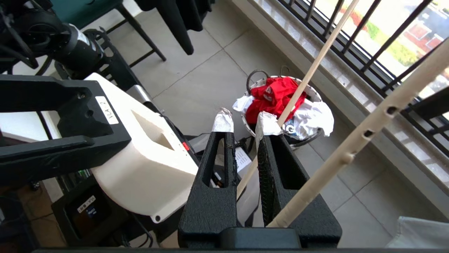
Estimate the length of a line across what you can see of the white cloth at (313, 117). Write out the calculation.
Real span ≈ 15.8 cm
Edges: (294, 121), (332, 115)
Span in pixels = √((332 - 294)² + (121 - 115)²) = 38 px
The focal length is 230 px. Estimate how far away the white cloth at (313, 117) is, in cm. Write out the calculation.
Distance = focal length × real span / span in pixels = 230 × 15.8 / 38 = 95.6 cm
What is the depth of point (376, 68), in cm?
102.4
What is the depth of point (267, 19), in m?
1.291
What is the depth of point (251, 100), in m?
1.058
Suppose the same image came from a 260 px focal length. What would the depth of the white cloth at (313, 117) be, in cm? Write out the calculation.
Distance = focal length × real span / span in pixels = 260 × 15.8 / 38 = 108.1 cm
